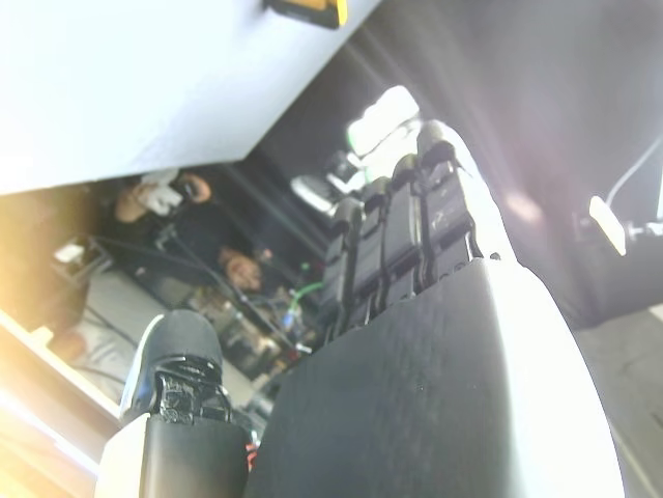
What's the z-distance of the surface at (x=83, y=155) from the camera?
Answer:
Approximately 334 mm.
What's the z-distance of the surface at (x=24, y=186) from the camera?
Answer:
Approximately 300 mm.
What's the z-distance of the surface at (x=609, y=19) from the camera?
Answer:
Approximately 475 mm.
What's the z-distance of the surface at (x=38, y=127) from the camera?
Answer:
Approximately 264 mm.
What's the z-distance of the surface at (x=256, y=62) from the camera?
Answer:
Approximately 454 mm.
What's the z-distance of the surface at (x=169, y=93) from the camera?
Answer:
Approximately 364 mm.
